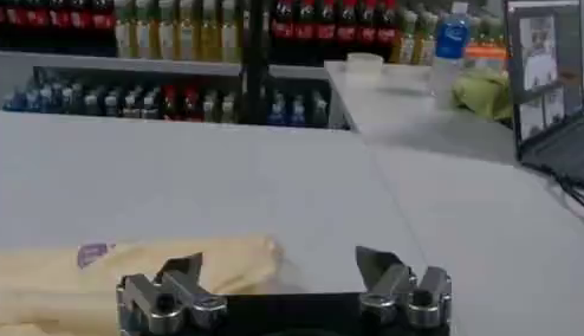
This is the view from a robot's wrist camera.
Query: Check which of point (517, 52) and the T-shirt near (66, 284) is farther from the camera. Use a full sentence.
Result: Depth comparison of point (517, 52) and the T-shirt near (66, 284): the farther is point (517, 52).
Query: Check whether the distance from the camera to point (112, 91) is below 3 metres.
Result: yep
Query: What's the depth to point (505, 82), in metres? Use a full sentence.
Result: The estimated depth of point (505, 82) from the camera is 0.87 metres.
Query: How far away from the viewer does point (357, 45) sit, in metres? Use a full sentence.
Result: Point (357, 45) has a depth from the camera of 1.40 metres.
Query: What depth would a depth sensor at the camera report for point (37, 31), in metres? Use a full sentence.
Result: The estimated depth of point (37, 31) from the camera is 1.31 metres.
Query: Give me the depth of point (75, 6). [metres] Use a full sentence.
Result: Point (75, 6) appears at a camera distance of 1.28 metres.
